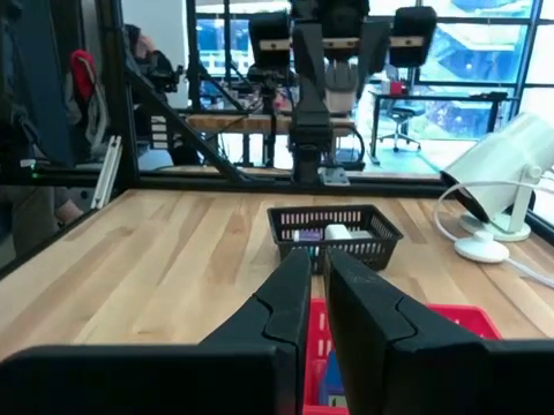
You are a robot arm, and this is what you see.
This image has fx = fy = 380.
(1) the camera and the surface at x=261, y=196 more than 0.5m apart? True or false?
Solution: True
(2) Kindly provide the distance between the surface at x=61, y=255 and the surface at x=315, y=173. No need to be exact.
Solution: Roughly 45cm
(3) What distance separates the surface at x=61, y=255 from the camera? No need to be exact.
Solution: Roughly 50cm
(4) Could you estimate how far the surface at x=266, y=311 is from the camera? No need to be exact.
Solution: Roughly 7cm
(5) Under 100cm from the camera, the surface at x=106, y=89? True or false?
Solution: True
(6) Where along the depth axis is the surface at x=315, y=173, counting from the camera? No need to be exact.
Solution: Roughly 74cm
